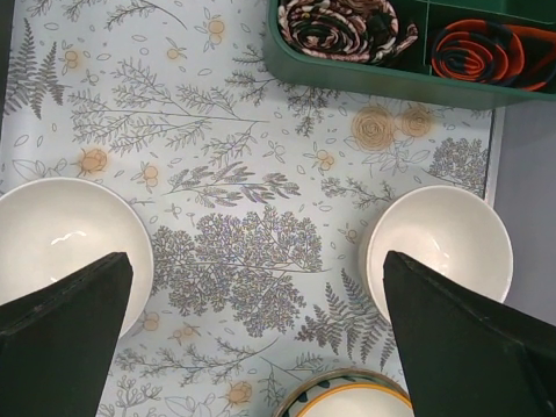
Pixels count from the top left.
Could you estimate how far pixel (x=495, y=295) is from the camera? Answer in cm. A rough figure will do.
35 cm
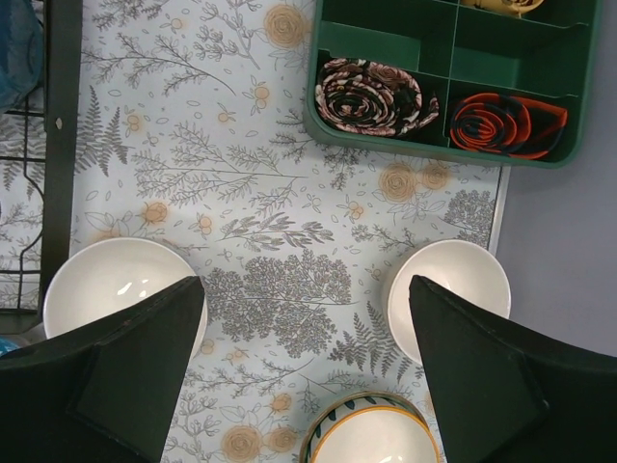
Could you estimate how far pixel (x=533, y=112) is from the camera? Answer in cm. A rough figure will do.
33 cm
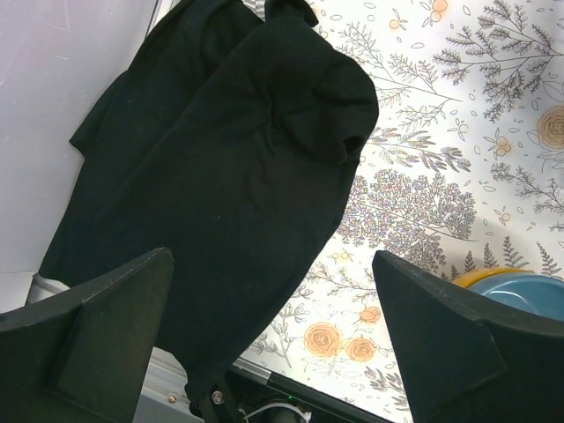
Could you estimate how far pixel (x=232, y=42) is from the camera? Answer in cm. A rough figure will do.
29 cm
